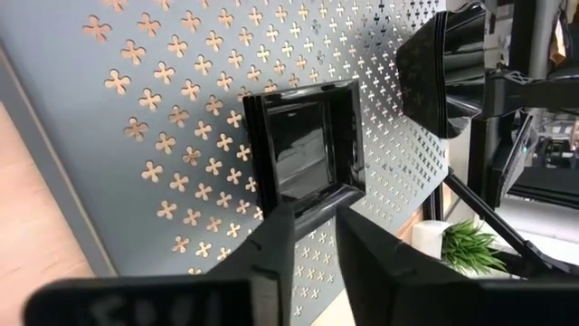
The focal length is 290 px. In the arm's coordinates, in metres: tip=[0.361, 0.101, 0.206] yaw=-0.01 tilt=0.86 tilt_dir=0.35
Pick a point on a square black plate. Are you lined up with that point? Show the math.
Square black plate: pixel (304, 148)
Where the gripper would land if lowered straight down: (258, 203)
Gap right in the picture ≈ 0.022 m
Gap up in the picture ≈ 0.025 m
Picture right, in the arm's axes = (cos(yaw), sin(yaw)) = (cos(-0.01), sin(-0.01)) = (1.000, -0.010)
Picture up, in the arm's axes = (-sin(yaw), cos(yaw)) = (0.010, 1.000)
Move = gap right · picture right + gap up · picture up = 0.022 · (1.000, -0.010) + 0.025 · (0.010, 1.000) = (0.022, 0.025) m
Target = tip + move = (0.361, 0.101) + (0.022, 0.025) = (0.383, 0.126) m
Distance to move = √(0.022² + 0.025²) = 0.033 m
Lined up (within 0.02 m)? 0.033 ≥ 0.02, so no
